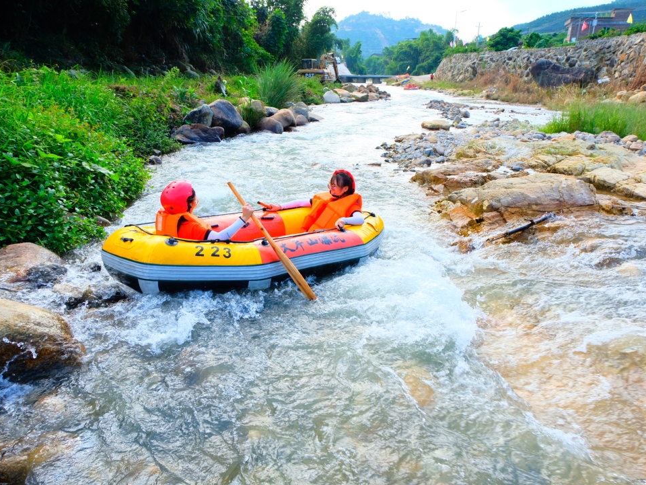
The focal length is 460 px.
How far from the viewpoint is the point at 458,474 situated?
6.70ft

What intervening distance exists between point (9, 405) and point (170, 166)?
5635 millimetres

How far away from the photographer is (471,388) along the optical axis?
8.43 feet

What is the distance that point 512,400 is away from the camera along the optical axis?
246 cm

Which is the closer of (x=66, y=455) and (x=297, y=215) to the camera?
(x=66, y=455)

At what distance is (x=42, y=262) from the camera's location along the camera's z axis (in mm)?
3574

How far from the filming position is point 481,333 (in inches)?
121

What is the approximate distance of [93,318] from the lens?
10.5 ft

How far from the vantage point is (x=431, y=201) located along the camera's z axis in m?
6.14

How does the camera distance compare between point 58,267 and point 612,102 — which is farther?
point 612,102

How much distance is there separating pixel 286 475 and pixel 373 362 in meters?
0.94

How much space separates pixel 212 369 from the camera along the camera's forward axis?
2.75 metres

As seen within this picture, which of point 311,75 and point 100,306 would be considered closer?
point 100,306

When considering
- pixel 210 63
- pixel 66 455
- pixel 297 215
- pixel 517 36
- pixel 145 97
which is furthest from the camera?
pixel 517 36

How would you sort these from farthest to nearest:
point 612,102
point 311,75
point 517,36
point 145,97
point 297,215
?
point 517,36
point 311,75
point 612,102
point 145,97
point 297,215

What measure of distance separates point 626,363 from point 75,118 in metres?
6.13

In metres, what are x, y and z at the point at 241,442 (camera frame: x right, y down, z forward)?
(-0.39, 0.96, 2.21)

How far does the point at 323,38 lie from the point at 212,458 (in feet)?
103

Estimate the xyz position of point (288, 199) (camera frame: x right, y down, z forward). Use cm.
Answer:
(-46, -57, 608)

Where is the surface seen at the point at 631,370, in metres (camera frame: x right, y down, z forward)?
(1.72, 0.72, 2.57)

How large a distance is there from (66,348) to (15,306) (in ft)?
1.19

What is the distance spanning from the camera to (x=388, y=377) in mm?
2654

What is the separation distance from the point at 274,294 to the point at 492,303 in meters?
1.67
